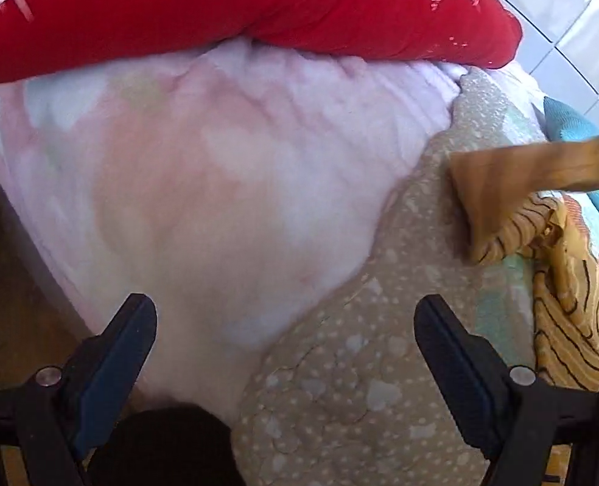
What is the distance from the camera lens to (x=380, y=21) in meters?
0.305

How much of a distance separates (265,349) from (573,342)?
0.315 metres

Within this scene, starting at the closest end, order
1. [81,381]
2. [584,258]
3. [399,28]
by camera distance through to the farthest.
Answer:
1. [81,381]
2. [399,28]
3. [584,258]

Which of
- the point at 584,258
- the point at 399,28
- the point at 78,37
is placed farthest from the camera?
the point at 584,258

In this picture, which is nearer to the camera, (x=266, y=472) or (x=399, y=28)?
(x=266, y=472)

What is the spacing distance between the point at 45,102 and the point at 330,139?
0.203m

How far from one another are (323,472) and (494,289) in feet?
0.621

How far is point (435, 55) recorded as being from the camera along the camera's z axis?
0.456 m

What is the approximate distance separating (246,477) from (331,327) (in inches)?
3.44

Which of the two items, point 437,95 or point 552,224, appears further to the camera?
point 437,95

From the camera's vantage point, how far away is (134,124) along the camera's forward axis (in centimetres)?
18.3

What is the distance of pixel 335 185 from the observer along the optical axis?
237mm

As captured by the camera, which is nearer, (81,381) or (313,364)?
(81,381)

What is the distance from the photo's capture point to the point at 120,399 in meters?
0.081

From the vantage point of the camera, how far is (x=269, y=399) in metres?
0.165

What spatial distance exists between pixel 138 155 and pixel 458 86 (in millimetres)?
526

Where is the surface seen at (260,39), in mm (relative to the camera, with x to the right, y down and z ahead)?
(-33, -171, 282)

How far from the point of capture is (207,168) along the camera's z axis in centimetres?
19.0

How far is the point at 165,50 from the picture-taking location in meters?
0.203

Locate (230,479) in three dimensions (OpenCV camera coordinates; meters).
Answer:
(-0.032, 0.120, 0.158)

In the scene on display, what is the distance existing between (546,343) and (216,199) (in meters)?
0.278

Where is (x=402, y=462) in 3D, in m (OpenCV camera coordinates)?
(0.055, 0.120, 0.172)

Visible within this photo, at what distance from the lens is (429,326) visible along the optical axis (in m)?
0.102
